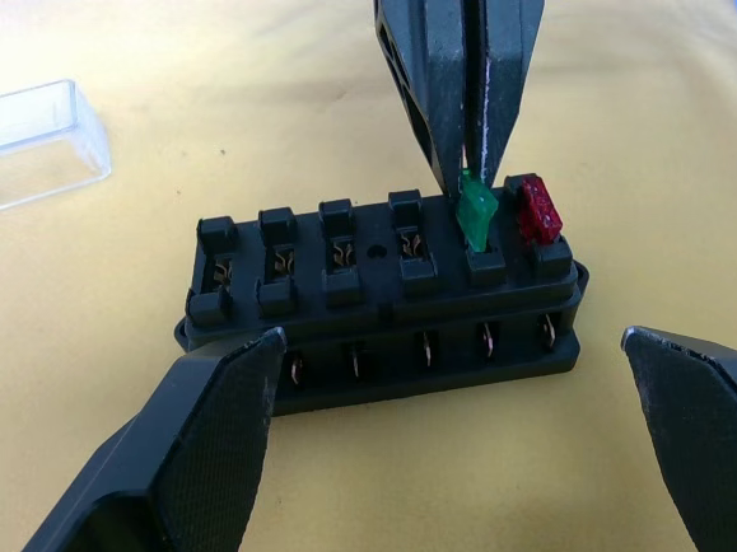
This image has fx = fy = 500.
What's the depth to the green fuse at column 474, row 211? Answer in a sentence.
The camera sees the green fuse at column 474, row 211 at a depth of 108 millimetres.
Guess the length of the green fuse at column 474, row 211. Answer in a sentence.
The overall length of the green fuse at column 474, row 211 works out to 16 millimetres.
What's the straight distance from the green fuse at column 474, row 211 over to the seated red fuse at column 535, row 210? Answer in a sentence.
The Euclidean distance from the green fuse at column 474, row 211 to the seated red fuse at column 535, row 210 measures 15 millimetres.
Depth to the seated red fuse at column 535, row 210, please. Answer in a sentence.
The camera is separated from the seated red fuse at column 535, row 210 by 113 millimetres.
